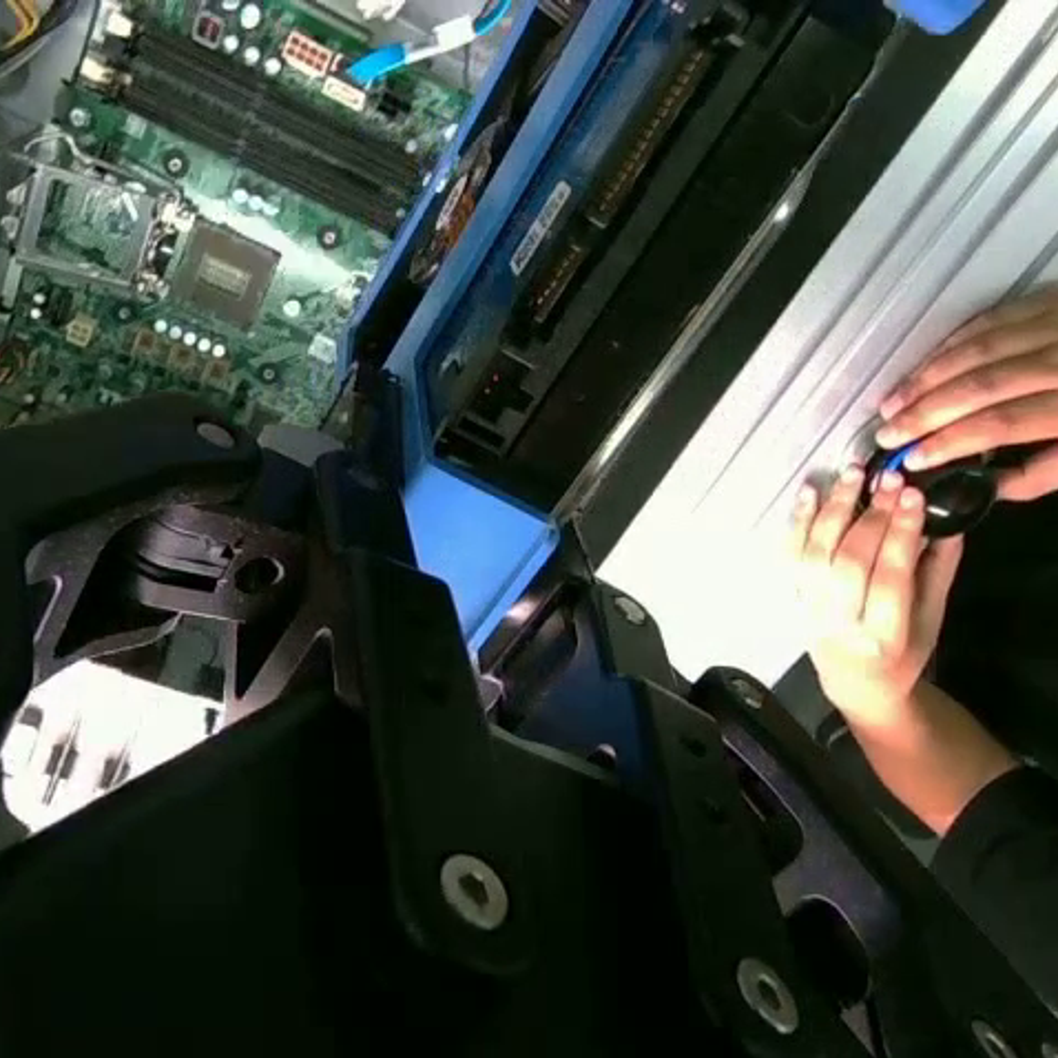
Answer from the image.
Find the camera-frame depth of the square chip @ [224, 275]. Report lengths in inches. It's 16.2 inches away.
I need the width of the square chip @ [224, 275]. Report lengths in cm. I'd estimate 4.1 centimeters.
